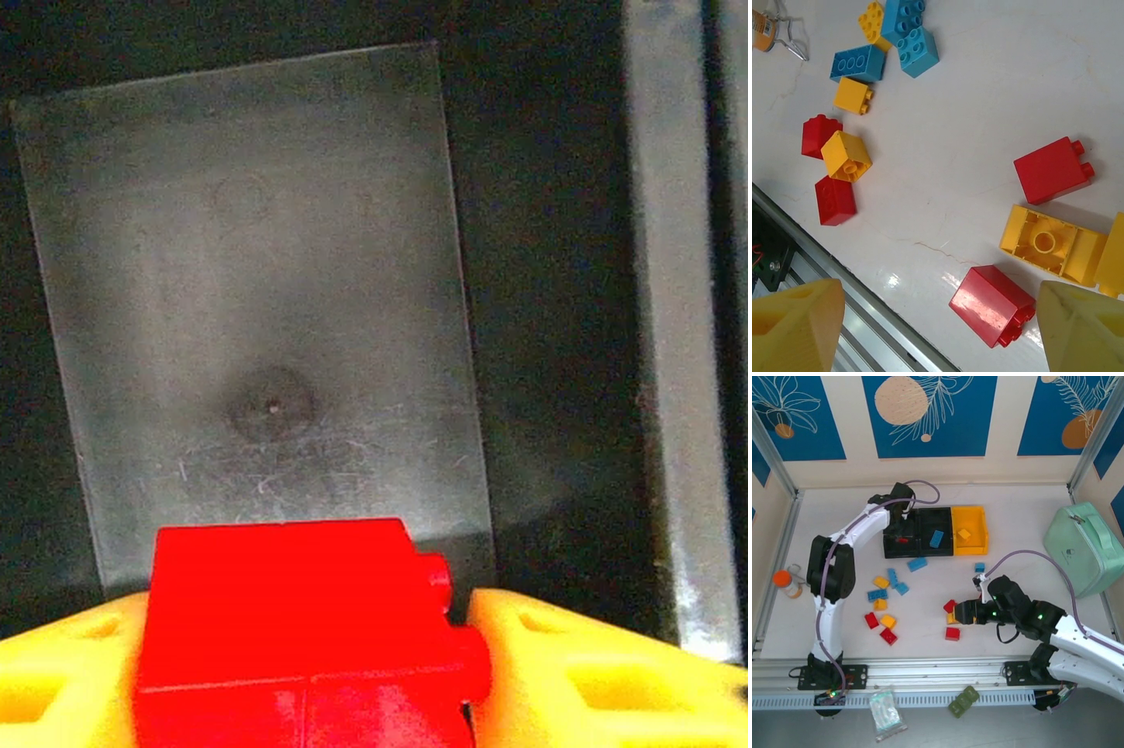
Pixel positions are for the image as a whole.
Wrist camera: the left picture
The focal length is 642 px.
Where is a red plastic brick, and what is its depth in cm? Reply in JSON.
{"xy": [290, 634], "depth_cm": 7.8}
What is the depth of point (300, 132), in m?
0.14
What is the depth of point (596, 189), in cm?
8.5
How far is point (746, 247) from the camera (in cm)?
7.5
